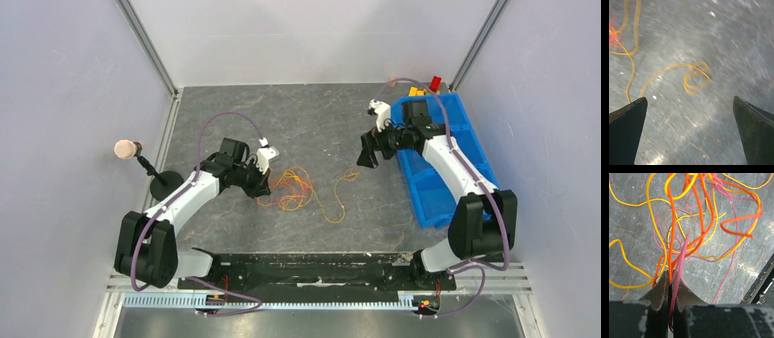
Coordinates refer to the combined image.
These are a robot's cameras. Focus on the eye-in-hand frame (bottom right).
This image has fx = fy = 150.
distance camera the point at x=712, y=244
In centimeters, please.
24 cm.
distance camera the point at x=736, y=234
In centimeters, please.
25 cm.
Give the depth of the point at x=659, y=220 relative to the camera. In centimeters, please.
21 cm.
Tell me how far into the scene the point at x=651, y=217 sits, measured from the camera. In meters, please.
0.20 m.
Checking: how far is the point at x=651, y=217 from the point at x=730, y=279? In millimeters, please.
165 mm.
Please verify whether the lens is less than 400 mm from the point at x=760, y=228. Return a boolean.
True
